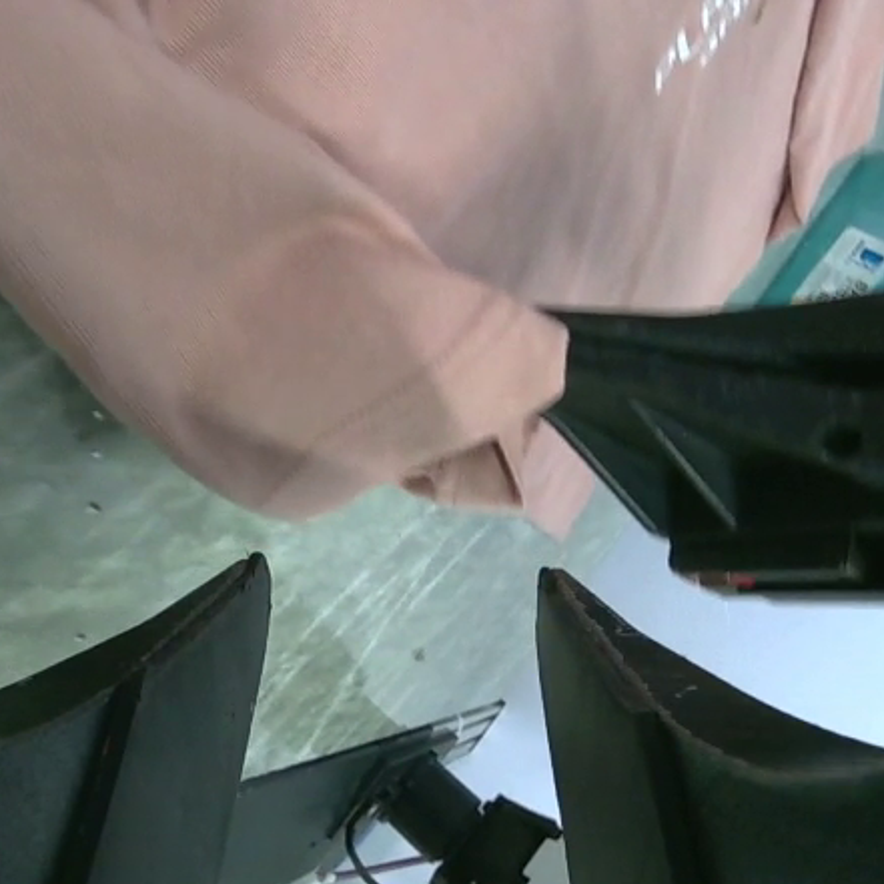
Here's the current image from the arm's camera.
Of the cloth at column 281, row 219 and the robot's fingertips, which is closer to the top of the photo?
The cloth at column 281, row 219.
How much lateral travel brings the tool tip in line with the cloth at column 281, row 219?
Left by 0.020 m.
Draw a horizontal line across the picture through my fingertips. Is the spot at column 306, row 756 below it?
Yes.
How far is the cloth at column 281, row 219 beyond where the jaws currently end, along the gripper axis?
0.039 m.
